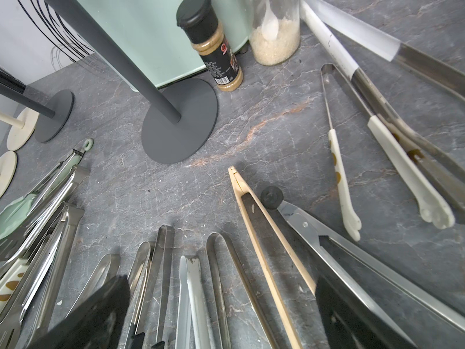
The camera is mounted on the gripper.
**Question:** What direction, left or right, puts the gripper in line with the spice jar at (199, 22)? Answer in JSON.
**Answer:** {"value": "left"}

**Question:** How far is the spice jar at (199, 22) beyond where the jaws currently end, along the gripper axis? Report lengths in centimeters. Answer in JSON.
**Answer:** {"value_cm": 17.4}

